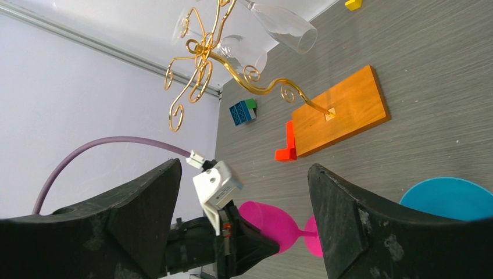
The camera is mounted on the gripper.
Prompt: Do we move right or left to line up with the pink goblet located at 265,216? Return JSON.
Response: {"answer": "right"}

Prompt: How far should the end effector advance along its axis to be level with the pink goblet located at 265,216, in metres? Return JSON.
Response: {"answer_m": 0.067}

